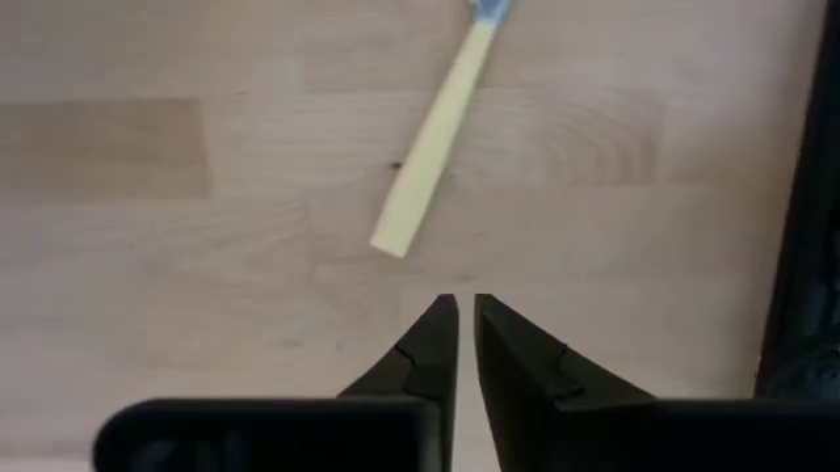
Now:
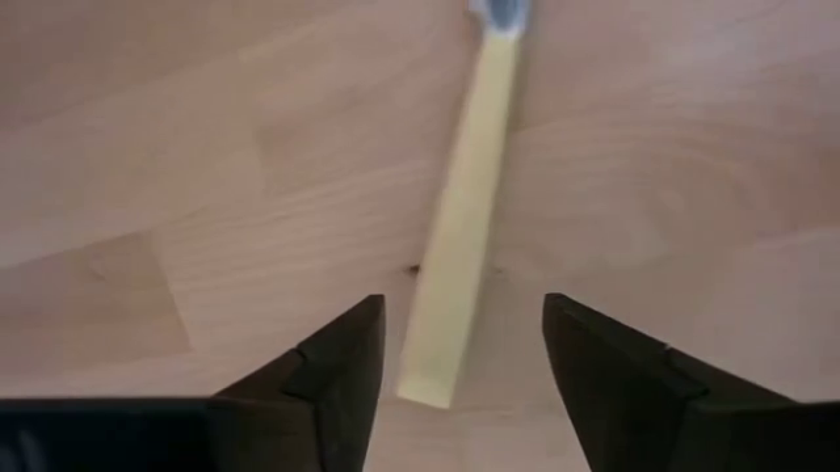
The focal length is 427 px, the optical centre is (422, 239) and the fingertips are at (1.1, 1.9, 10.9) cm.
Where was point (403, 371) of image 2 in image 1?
[377, 230]
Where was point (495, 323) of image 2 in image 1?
[442, 211]
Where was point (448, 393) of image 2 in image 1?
[405, 246]
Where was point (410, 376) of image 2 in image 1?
[380, 234]
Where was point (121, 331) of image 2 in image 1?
[153, 173]
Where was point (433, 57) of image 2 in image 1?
[439, 25]
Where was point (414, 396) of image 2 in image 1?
[381, 246]
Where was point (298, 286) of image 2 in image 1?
[308, 163]
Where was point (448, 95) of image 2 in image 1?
[443, 53]
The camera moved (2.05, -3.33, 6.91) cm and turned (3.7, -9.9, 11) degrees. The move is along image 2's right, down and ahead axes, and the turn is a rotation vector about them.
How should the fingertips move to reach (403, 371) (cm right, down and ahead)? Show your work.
Same point in image 1: (377, 230)
Lens distortion: small
Corrected for the turn = (377, 230) rotated by (-3.7, 9.9, -11) degrees = (452, 259)
Disparity in y = 259 - 371 = -112 px
Pixels from centre = 259 - 239 = 20 px
Depth = (focal length * move down - pixels from centre * move ahead) / disparity = (427 * (-3.33) - 20 * 6.91) / (-112) = (-1421.91 - 138.2) / (-112) = -1560.11 / (-112) = 13.9 cm
Right of the camera = (x - centre x) * depth / focal length = (403 - 422) * 13.9 / 427 = -0.6 cm
Down from the camera = (y - centre y) * depth / focal length = (371 - 239) * 13.9 / 427 = 4.3 cm
From the fingertips = (right, down, depth) - fingertips = (-0.6, 4.3, 13.9) - (1.1, 1.9, 10.9) = (-1.7, 2.4, 3.0) cm
Between the fingers? no
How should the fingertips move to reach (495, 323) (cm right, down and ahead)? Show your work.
Same point in image 1: (442, 211)
Lens distortion: small
Corrected for the turn = (442, 211) rotated by (-3.7, 9.9, -11) degrees = (513, 228)
Disparity in y = 228 - 323 = -95 px
Pixels from centre = 228 - 239 = -11 px
Depth = (focal length * move down - pixels from centre * move ahead) / disparity = (427 * (-3.33) - (-11) * 6.91) / (-95) = (-1421.91 - (-76.01)) / (-95) = -1345.9 / (-95) = 14.2 cm
Right of the camera = (x - centre x) * depth / focal length = (495 - 422) * 14.2 / 427 = 2.4 cm
Down from the camera = (y - centre y) * depth / focal length = (323 - 239) * 14.2 / 427 = 2.8 cm
From the fingertips = (right, down, depth) - fingertips = (2.4, 2.8, 14.2) - (1.1, 1.9, 10.9) = (1.3, 0.9, 3.3) cm
Between the fingers? no
